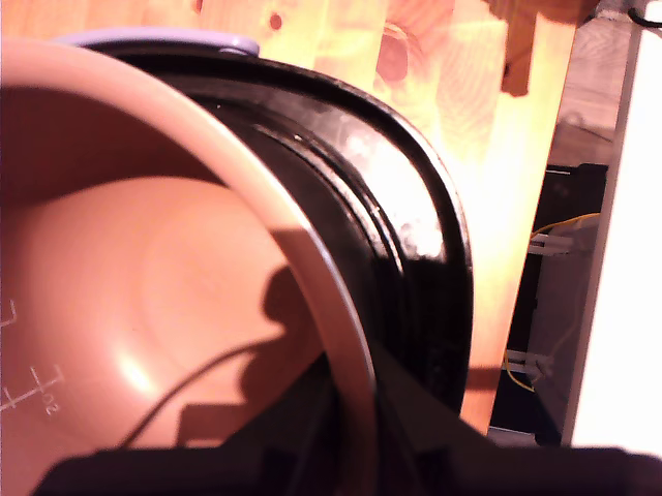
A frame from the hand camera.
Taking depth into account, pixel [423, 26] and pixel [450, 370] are 29 cm apart.
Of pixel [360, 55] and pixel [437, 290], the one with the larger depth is pixel [360, 55].
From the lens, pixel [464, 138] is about 37 cm away.
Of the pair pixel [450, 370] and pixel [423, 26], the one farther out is pixel [423, 26].
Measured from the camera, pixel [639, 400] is 34 cm away.
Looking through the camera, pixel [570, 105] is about 107 cm away.
